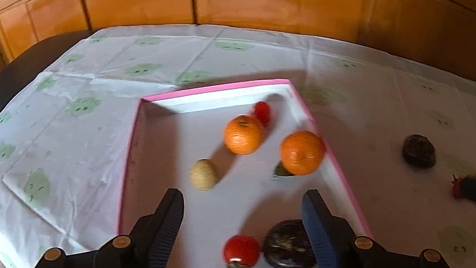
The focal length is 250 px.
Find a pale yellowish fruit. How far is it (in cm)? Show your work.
Pixel: (204, 174)
Edge pixels: (198, 160), (208, 190)
Apparent span = sqrt((208 - 198)**2 + (190 - 160)**2) = 32 px
Actual span ~ 2.8 cm
Depth = focal length * actual span / apparent span = 250 * 2.8 / 32 = 21.9 cm
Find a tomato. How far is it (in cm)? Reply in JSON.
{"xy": [241, 251], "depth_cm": 15.8}
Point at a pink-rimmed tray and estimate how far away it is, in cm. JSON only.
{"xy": [132, 157], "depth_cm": 22.4}
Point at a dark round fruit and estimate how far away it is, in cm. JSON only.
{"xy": [290, 245], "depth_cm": 15.8}
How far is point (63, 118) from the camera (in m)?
0.308
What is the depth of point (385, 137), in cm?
27.2
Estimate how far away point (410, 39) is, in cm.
42.1
